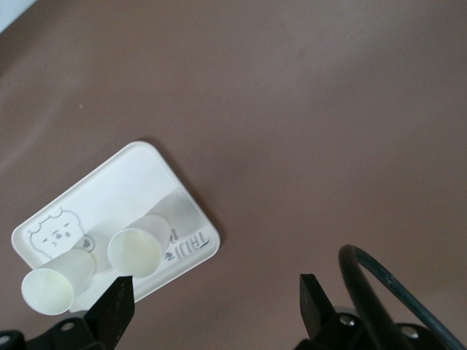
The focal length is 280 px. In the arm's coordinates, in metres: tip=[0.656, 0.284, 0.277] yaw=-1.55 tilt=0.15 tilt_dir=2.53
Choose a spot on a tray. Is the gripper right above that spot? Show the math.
Tray: pixel (139, 183)
Where the gripper would land: (242, 172)
Offset right in the image: about -0.161 m
Offset up in the image: about -0.018 m
Image right, in the arm's axes = (cos(yaw), sin(yaw)) = (cos(-1.55), sin(-1.55)) = (0.021, -1.000)
Image up, in the arm's axes = (-sin(yaw), cos(yaw)) = (1.000, 0.021)
Move = offset right * image right + offset up * image up = -0.161 * (0.021, -1.000) + (-0.018) * (1.000, 0.021) = (-0.021, 0.161) m
Target = tip + move = (0.656, 0.284) + (-0.021, 0.161) = (0.635, 0.445) m
Distance to move = sqrt((-0.021)^2 + 0.161^2) = 0.162 m
Lined up (within 0.02 m)? 0.162 >= 0.02, so no
